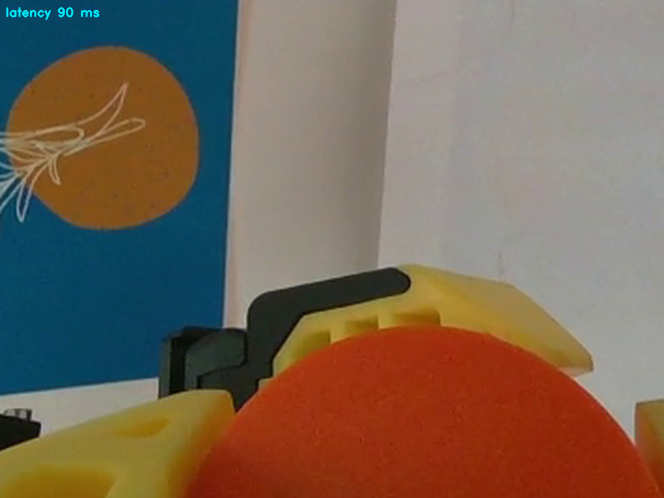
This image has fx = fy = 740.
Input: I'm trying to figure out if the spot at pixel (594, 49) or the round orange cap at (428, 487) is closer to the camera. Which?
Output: the round orange cap at (428, 487)
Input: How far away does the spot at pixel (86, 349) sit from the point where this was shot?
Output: 27.6 in
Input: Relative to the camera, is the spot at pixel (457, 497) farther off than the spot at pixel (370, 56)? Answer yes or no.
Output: no
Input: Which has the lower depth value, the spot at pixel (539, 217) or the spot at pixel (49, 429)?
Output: the spot at pixel (539, 217)
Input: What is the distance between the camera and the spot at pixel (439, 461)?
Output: 2.9 in
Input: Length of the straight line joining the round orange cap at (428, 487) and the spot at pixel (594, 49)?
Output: 16.3 in
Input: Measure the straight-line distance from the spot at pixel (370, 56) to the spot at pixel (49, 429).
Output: 18.0 in
